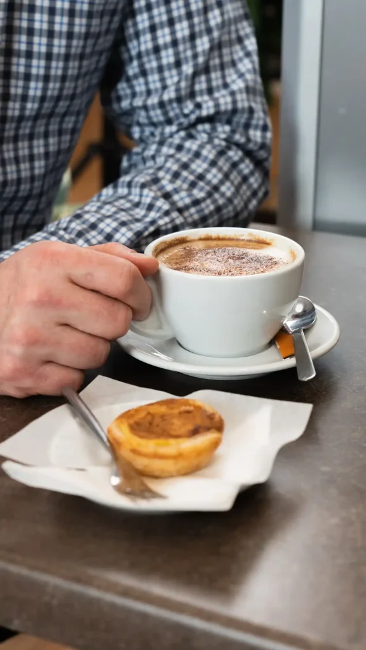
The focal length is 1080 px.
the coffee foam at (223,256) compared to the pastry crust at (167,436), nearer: the pastry crust
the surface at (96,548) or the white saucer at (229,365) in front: the surface at (96,548)
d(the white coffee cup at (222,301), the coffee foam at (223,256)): 3 inches
